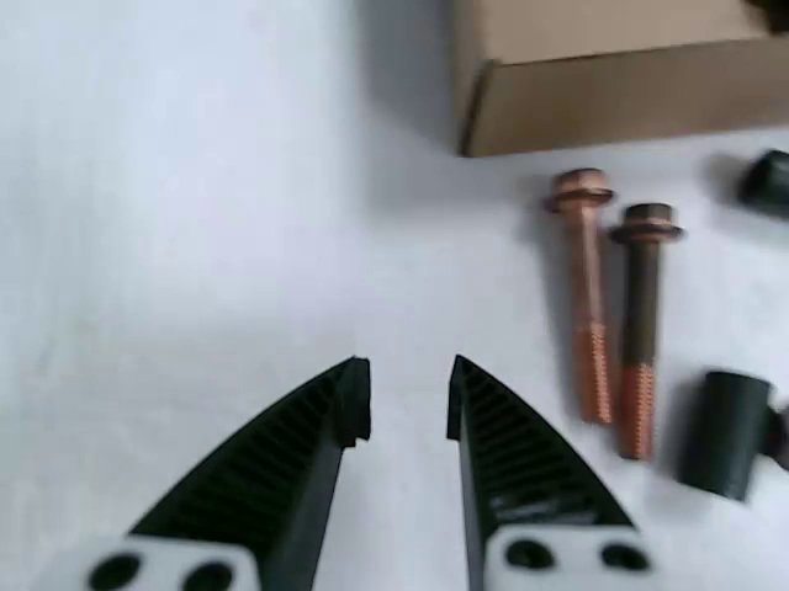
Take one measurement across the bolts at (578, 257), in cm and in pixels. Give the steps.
Actual span ≈ 6.9 cm
Opposite edges: (578, 169), (578, 399)
Span in pixels = 399 − 169 = 230 px
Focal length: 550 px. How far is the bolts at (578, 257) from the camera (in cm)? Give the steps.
Depth = focal length × actual span ÷ span in pixels = 550 × 6.9 ÷ 230 = 16.5 cm
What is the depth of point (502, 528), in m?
0.081
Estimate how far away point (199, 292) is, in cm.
17.9
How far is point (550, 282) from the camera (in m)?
0.176
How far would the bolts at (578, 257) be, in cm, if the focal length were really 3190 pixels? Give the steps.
Depth = focal length × actual span ÷ span in pixels = 3190 × 6.9 ÷ 230 = 95.7 cm
